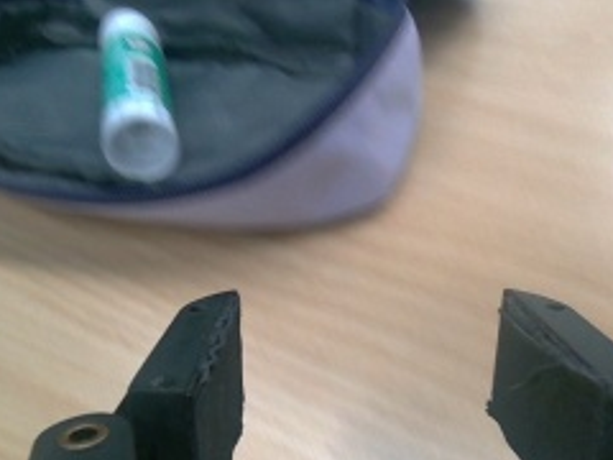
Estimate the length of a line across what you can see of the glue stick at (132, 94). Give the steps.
Real size ~ 2.3 cm
Opposite edges: (103, 94), (169, 94)
Apparent size = 169 - 103 = 66 px
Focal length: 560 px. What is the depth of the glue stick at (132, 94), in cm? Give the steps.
Depth = focal length * real size / apparent size = 560 * 2.3 / 66 = 19.5 cm
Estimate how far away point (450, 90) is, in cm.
23.6
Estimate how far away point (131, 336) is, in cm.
16.6
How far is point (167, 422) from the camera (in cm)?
7.0
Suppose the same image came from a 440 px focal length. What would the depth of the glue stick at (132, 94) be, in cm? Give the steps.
Depth = focal length * real size / apparent size = 440 * 2.3 / 66 = 15.3 cm
